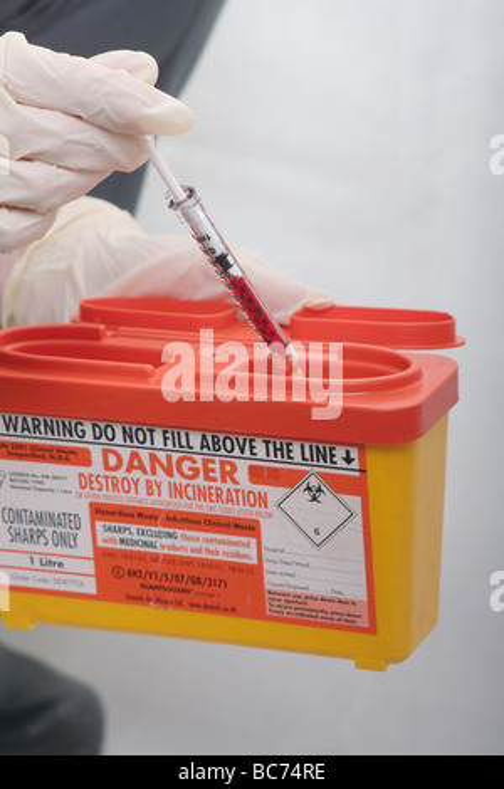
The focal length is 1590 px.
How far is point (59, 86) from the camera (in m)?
0.586
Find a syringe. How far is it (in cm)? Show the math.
Location: (220, 257)
Endpoints: (141, 138), (291, 365)
Apparent size = sqrt((291 - 141)^2 + (365 - 138)^2) = 272 px
Physical size ≈ 10.5 cm
Distance = focal length * physical size / apparent size = 1590 * 10.5 / 272 = 61.4 cm
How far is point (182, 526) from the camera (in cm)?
60.3
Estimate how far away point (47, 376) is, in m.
0.603
